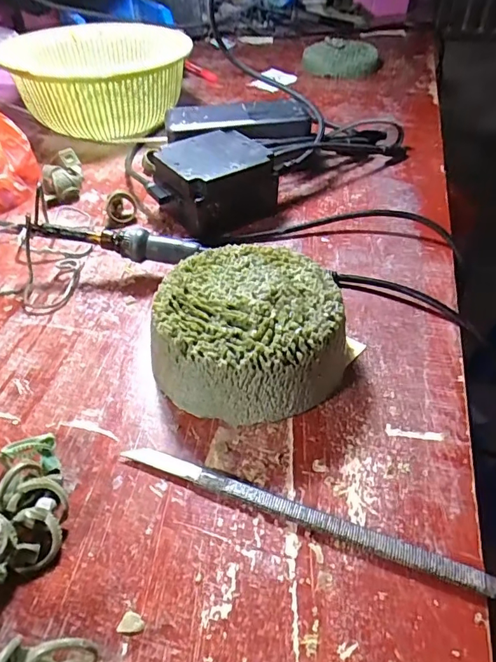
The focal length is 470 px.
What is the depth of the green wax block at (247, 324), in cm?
26.3
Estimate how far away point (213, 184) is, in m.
0.36
